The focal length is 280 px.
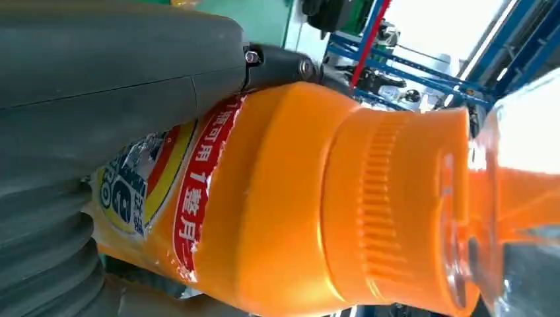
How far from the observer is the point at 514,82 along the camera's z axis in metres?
1.985

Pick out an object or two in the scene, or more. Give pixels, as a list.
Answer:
- bottle [297, 199]

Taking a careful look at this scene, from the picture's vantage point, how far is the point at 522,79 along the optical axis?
1.922m
